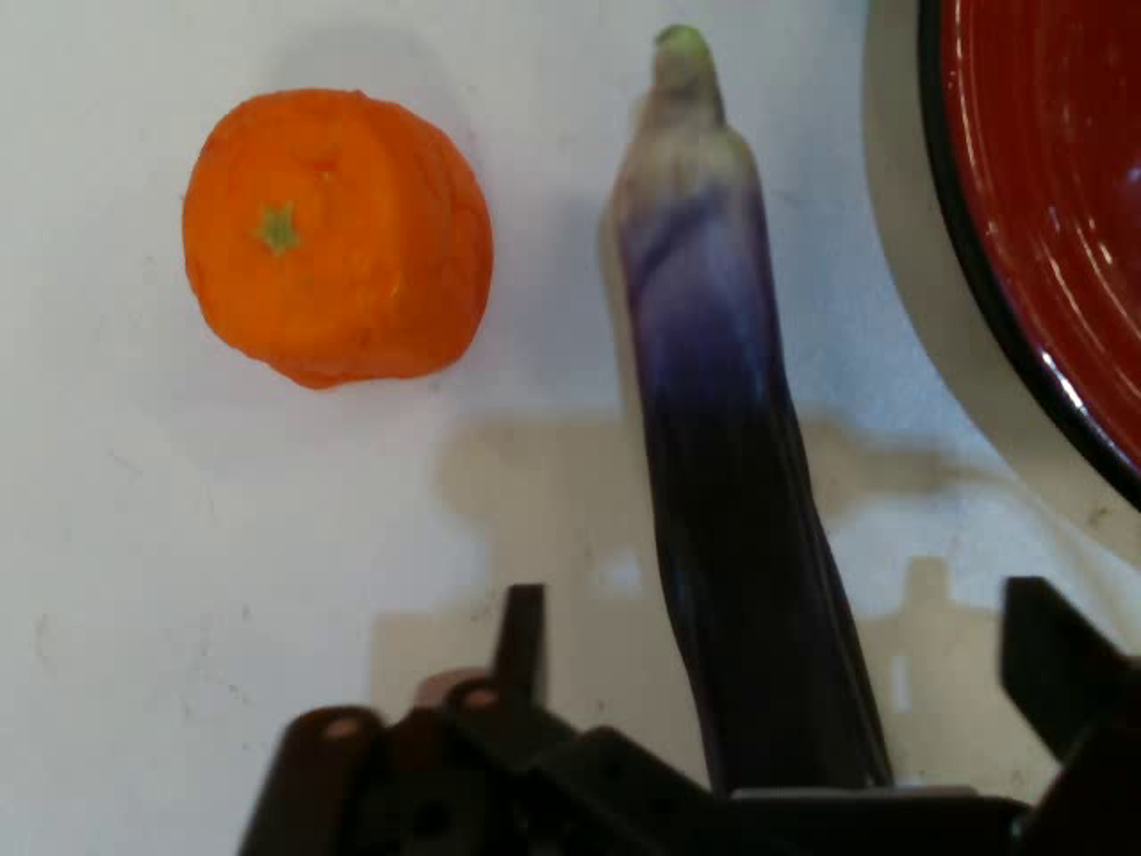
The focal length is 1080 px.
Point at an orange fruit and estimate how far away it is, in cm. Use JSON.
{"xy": [341, 232], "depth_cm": 21.0}
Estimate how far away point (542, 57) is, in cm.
25.7
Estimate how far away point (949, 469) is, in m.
0.24
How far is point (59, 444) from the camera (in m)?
0.28
